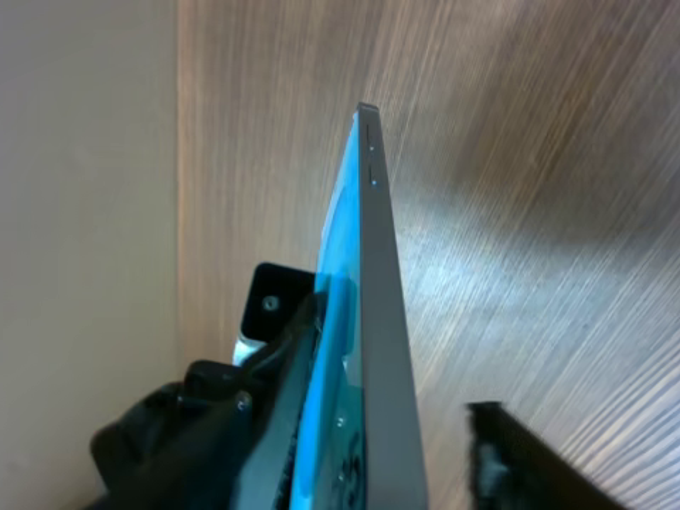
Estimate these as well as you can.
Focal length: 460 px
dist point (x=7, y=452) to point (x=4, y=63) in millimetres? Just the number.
483

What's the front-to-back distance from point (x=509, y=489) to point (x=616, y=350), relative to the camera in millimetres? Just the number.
241

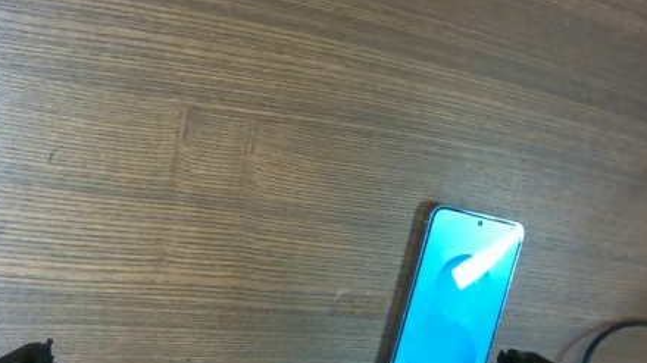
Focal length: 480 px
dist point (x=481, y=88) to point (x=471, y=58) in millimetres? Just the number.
20

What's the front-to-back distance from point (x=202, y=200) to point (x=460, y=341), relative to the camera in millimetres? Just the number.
56

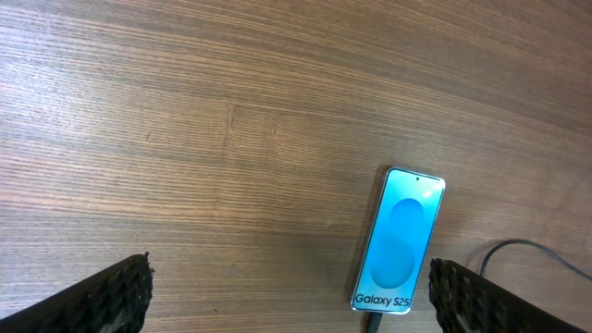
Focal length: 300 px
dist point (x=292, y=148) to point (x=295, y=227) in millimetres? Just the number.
72

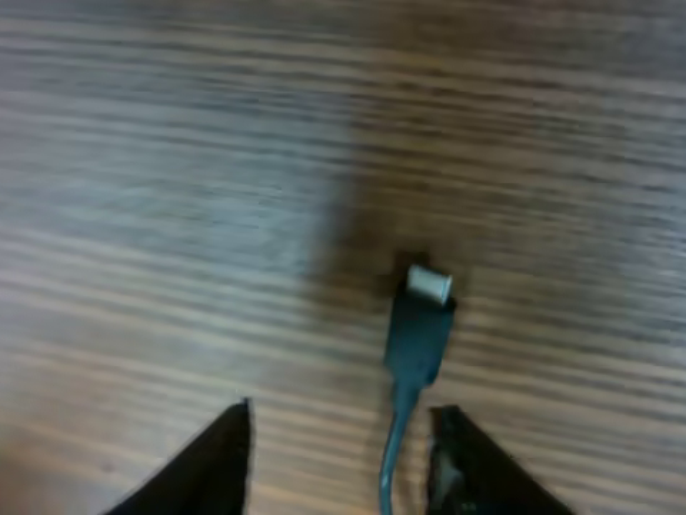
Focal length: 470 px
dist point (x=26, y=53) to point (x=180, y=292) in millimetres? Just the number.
58

